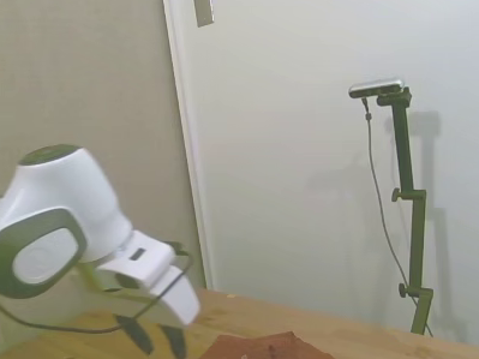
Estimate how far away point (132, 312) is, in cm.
64.4
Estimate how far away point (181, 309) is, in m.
0.585
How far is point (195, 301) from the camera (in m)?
0.605
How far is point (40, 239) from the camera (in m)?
0.490
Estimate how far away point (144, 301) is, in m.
0.610
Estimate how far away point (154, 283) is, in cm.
57.0
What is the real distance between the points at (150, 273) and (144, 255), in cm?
2.9
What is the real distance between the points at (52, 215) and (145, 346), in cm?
29.6
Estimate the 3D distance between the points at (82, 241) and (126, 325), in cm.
21.5
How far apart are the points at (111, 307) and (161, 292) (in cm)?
13.7
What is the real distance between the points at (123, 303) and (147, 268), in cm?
10.8
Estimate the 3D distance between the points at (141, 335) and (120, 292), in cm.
10.9
